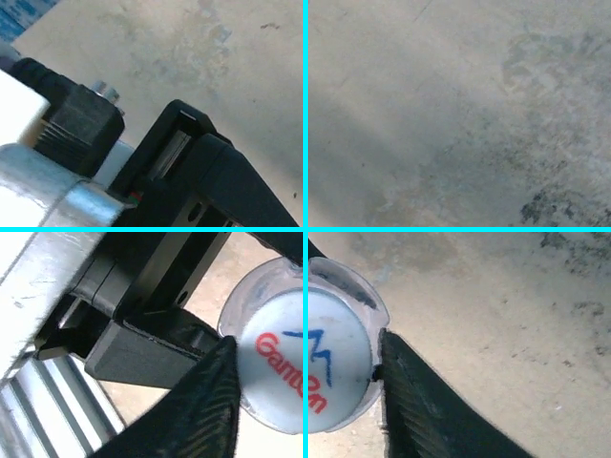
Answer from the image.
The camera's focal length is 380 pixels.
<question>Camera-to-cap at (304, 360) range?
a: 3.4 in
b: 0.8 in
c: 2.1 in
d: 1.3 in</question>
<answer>a</answer>
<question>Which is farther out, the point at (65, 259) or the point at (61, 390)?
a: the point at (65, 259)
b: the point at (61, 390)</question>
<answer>b</answer>
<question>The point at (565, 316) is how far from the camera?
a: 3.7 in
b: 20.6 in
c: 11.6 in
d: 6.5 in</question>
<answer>c</answer>
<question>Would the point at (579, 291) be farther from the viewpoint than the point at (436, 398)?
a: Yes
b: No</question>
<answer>a</answer>
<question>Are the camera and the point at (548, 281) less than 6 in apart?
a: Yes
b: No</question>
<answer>b</answer>
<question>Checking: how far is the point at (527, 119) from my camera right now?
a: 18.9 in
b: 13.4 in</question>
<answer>b</answer>
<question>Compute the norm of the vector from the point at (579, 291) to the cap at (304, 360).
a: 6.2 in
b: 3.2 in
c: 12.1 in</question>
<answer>c</answer>
